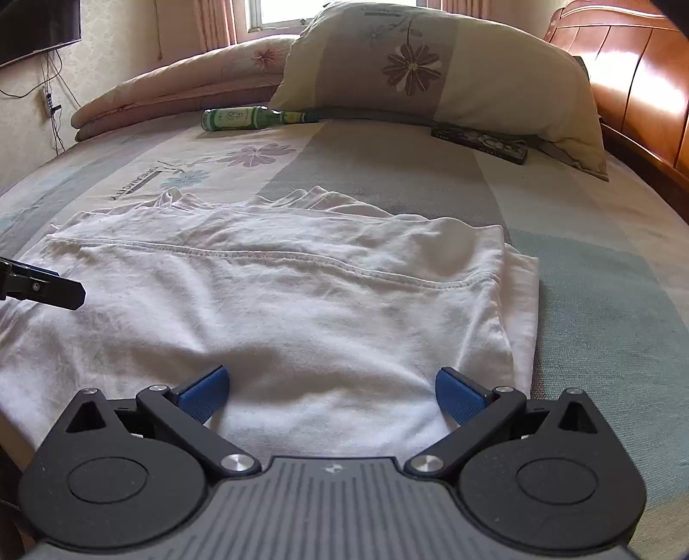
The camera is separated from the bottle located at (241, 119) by 0.54 metres.
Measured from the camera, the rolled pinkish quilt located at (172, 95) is 0.82 metres away.
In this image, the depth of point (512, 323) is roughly 0.16 metres.
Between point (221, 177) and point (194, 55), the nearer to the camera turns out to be point (221, 177).
